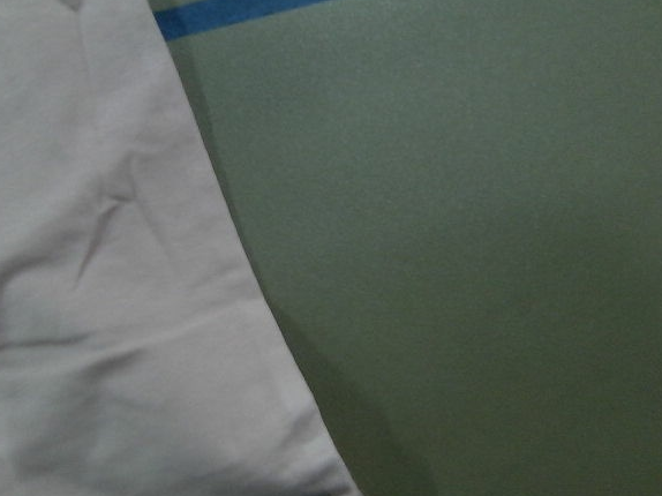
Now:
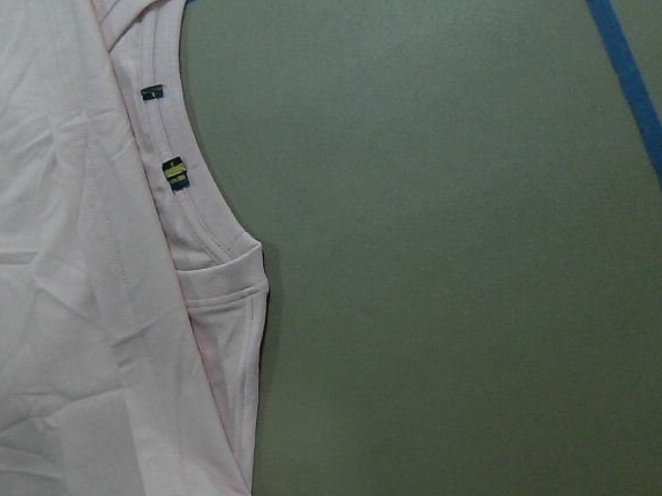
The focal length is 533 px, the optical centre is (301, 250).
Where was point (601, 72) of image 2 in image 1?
out of view
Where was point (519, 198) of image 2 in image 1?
out of view
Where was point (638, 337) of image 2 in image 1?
out of view
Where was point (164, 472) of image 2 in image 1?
out of view
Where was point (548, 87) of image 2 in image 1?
out of view
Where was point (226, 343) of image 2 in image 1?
out of view
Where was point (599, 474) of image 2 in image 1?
out of view
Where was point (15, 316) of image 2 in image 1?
out of view
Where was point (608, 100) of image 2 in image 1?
out of view
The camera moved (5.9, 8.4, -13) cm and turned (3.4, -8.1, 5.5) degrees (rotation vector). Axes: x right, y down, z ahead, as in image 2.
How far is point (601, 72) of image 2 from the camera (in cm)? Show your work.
Match in image 1: out of view, so can't triangulate
Estimated depth ≈ 25.2 cm
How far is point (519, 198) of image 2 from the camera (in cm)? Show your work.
Match in image 1: out of view, so can't triangulate
Estimated depth ≈ 25.5 cm
